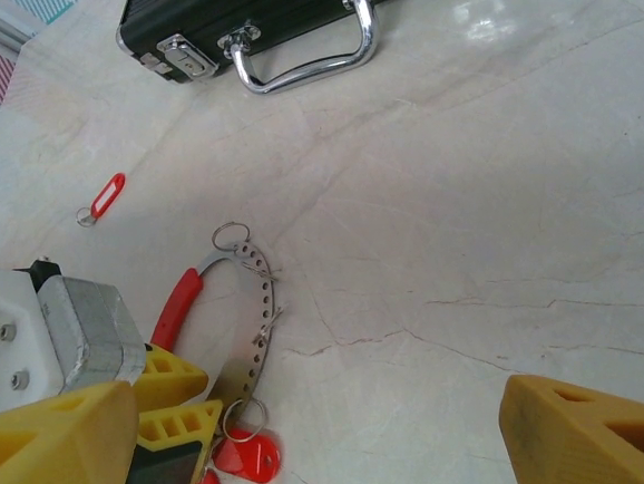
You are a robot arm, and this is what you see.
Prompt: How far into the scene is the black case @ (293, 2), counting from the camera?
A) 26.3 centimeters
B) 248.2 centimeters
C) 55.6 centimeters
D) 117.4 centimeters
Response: A) 26.3 centimeters

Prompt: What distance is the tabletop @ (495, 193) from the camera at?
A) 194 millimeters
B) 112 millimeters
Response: A) 194 millimeters

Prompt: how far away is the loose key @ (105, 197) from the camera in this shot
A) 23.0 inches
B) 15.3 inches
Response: B) 15.3 inches

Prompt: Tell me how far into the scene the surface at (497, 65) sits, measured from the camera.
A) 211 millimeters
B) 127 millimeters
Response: A) 211 millimeters

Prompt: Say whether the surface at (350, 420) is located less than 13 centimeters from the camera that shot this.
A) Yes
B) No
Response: B) No

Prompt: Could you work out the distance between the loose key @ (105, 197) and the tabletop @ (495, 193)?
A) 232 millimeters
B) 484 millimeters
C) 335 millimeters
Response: C) 335 millimeters

